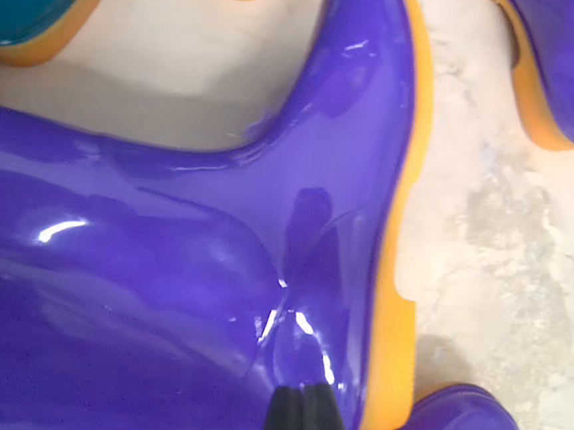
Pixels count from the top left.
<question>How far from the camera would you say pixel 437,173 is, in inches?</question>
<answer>I'd say 11.5 inches.</answer>
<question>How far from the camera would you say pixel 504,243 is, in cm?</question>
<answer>30.3 centimeters.</answer>
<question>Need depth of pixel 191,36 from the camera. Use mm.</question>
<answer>It's 251 millimeters away.</answer>
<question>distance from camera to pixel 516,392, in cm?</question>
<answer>Estimated at 29.8 centimeters.</answer>
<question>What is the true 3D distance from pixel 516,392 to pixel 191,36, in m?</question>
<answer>Roughly 0.290 meters.</answer>
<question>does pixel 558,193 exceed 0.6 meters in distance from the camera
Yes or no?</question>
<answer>No</answer>
